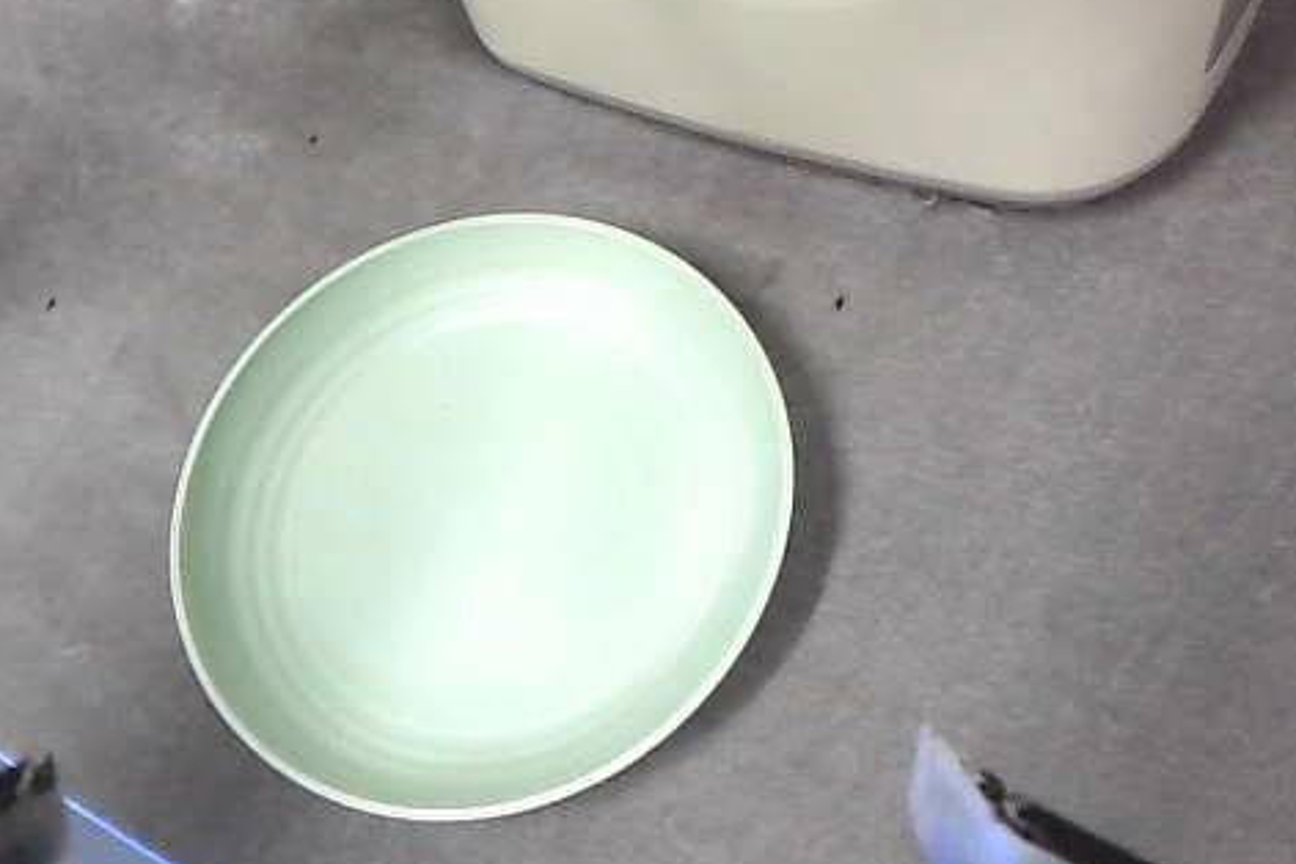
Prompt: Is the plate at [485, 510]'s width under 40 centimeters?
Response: Yes

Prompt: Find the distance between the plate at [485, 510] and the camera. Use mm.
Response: 392 millimeters

